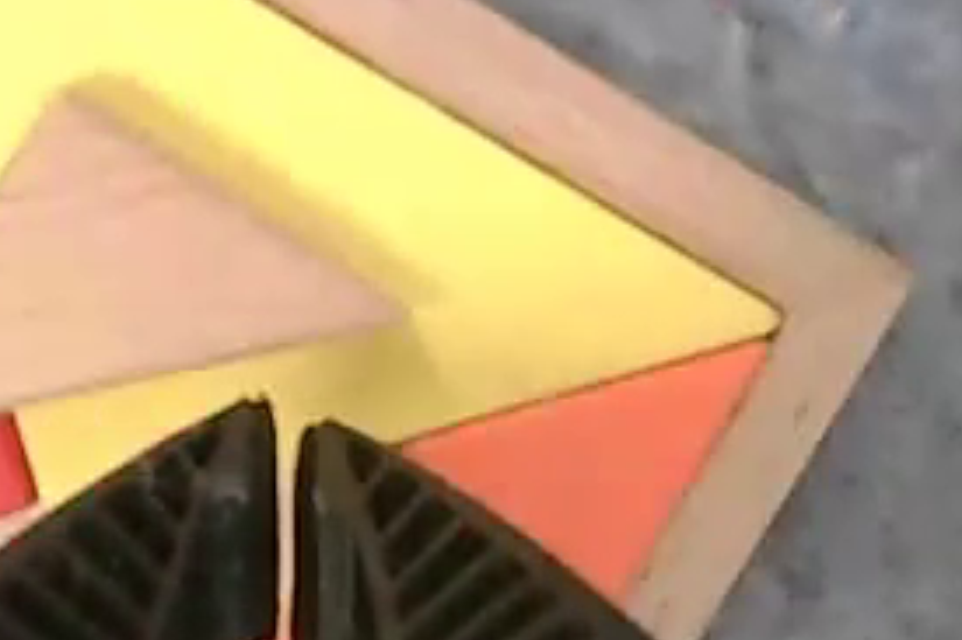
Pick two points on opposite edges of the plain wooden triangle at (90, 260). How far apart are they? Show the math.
Real span ≈ 2.5 cm
Endpoints: (55, 101), (117, 381)
Span in pixels = √((117 - 55)² + (381 - 101)²) = 287 px
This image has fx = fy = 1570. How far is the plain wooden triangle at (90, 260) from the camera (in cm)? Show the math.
Depth = focal length × real span / span in pixels = 1570 × 2.5 / 287 = 13.7 cm
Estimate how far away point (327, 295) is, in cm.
14.2
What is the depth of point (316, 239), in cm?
14.3
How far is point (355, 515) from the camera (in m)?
0.12
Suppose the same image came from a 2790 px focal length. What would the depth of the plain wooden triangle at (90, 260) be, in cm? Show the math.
Depth = focal length × real span / span in pixels = 2790 × 2.5 / 287 = 24.3 cm
